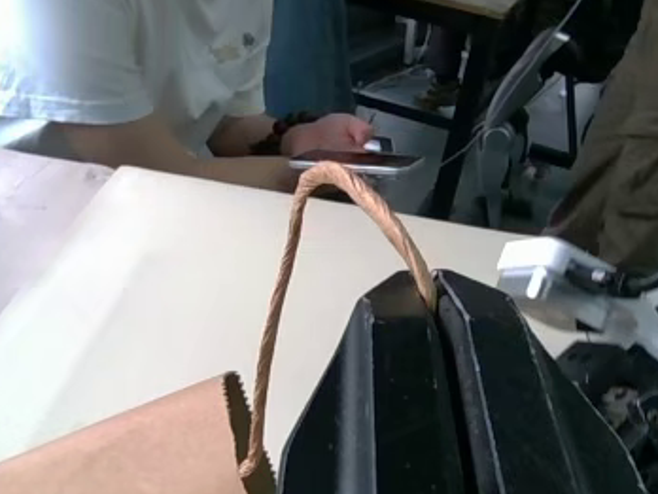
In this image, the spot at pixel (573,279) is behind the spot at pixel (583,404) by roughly 23.5 cm.
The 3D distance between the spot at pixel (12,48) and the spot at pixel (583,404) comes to 75.2 cm.
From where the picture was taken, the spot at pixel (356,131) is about 87.9 cm away.
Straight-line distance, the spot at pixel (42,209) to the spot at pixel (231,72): 46.5 cm.
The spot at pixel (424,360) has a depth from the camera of 7.2 cm.
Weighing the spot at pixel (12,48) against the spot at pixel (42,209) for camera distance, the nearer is the spot at pixel (42,209).
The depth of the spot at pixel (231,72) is 96.7 cm.
